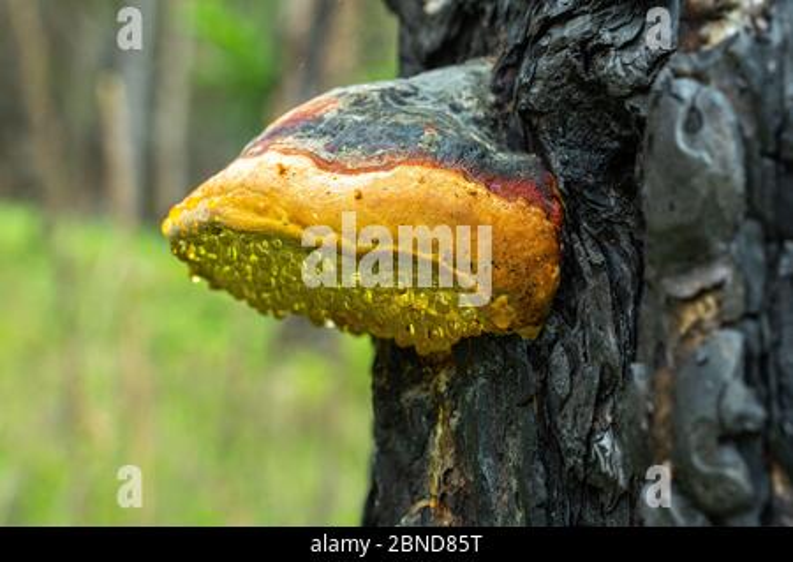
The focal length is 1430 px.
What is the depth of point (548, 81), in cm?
40.9
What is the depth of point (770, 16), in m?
0.331
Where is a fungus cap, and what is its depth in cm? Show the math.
Location: (385, 192)
Edges: (170, 214), (561, 217)
Size in the image = √((561 - 170)² + (217 - 214)²) = 391 px
Physical size ≈ 11.0 cm
Distance from the camera = focal length × physical size / size in the image = 1430 × 11.0 / 391 = 40.2 cm
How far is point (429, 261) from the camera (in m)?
0.387
